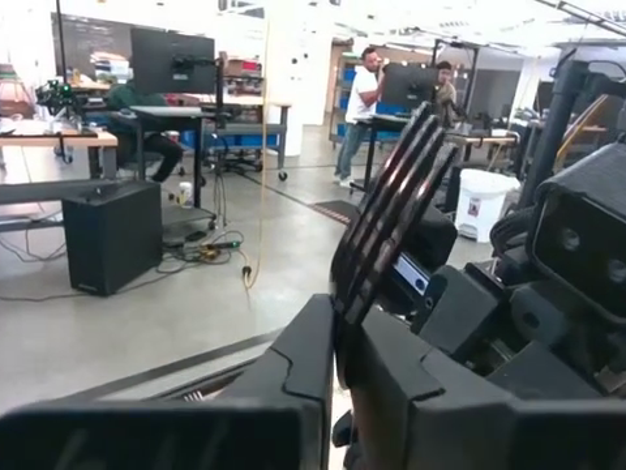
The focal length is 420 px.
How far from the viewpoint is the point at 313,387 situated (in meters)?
0.061

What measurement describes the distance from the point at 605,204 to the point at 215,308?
8.125 ft

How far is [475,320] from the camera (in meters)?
0.165

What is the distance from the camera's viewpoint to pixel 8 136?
2229 mm

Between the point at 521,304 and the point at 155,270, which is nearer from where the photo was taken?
the point at 521,304

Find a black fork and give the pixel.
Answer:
[397, 183]

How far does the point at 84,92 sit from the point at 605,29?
17.981ft

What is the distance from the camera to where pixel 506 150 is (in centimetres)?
526.0

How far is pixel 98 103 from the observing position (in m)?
2.895

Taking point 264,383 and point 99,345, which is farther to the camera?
point 99,345

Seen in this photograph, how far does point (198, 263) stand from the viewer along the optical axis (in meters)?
3.023

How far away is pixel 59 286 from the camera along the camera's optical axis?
2465 mm

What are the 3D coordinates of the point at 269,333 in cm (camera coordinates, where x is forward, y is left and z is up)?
(228.8, 24.0, -53.6)

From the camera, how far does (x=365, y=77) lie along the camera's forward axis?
473.4cm

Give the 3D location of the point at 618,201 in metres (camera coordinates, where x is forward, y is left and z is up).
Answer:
(0.137, -0.098, 0.011)

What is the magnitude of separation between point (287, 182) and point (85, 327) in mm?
3555

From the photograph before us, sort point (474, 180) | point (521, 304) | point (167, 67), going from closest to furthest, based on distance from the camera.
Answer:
point (521, 304) → point (167, 67) → point (474, 180)

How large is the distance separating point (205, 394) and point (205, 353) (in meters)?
1.551
